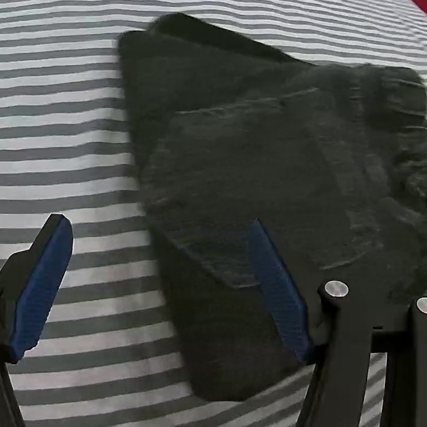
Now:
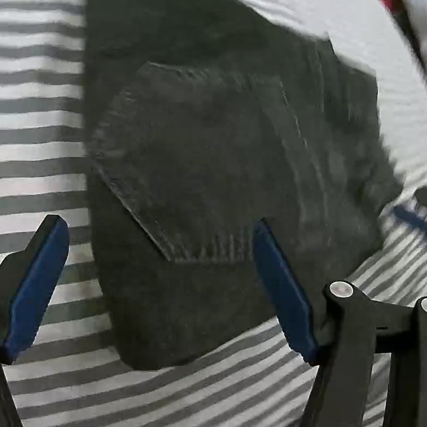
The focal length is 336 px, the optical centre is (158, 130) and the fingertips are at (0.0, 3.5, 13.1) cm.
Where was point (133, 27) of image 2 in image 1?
[167, 89]
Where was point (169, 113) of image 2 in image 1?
[204, 153]
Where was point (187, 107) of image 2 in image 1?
[222, 143]
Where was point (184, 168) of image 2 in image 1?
[226, 198]
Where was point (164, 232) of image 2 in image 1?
[218, 262]
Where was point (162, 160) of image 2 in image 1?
[204, 196]
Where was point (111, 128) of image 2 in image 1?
[154, 181]
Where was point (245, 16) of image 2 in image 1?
[277, 60]
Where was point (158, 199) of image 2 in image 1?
[205, 232]
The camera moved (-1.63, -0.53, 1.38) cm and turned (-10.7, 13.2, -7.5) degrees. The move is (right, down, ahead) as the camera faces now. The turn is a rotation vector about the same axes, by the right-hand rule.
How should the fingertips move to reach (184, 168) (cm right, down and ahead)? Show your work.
In image 1: (226, 198)
Lens distortion: too large to triangulate
Depth ≈ 17.9 cm
Right of the camera = (x - centre x) · depth / focal length = (184 - 158) · 17.9 / 336 = 1.4 cm
Down from the camera = (y - centre y) · depth / focal length = (168 - 130) · 17.9 / 336 = 2.0 cm
From the fingertips = (right, down, depth) - fingertips = (1.4, 2.0, 17.9) - (0.0, 3.5, 13.1) = (1.4, -1.5, 4.8) cm
Between the fingers? no
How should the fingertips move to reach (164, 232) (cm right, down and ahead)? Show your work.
In image 1: (218, 262)
Lens distortion: too large to triangulate
Depth ≈ 16.1 cm
Right of the camera ≈ 0.3 cm
Down from the camera ≈ 5.1 cm
From the fingertips = (right, down, depth) - fingertips = (0.3, 5.1, 16.1) - (0.0, 3.5, 13.1) = (0.3, 1.6, 3.0) cm
Between the fingers? no
